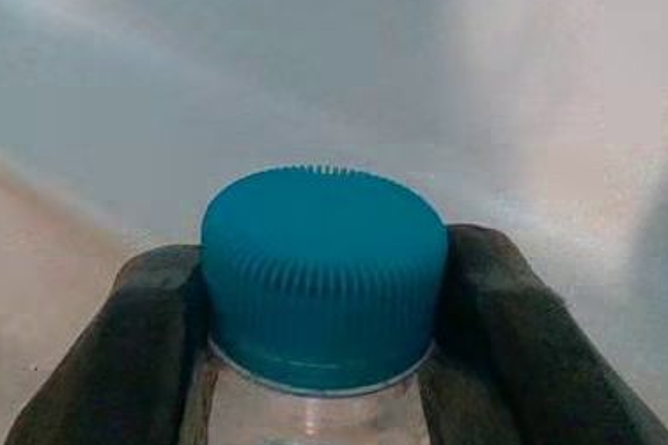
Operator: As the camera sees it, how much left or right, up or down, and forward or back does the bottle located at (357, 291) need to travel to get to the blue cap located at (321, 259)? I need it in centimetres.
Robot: left by 0.4 cm, up by 0.3 cm, forward by 0.2 cm
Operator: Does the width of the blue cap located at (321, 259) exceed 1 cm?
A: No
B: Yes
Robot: B
